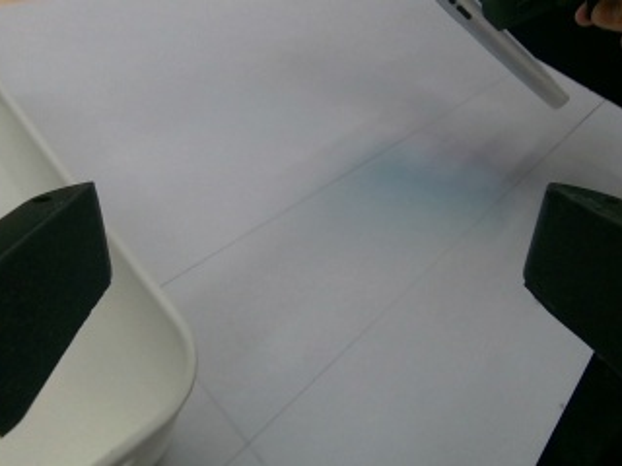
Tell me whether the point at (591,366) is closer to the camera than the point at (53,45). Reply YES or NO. YES
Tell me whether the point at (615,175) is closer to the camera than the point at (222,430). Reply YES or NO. NO
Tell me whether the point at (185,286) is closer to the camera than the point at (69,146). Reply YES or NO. YES
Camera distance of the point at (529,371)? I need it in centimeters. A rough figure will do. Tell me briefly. I'd estimate 26 centimeters.
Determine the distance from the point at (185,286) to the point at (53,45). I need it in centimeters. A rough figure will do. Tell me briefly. About 24 centimeters, straight-line.
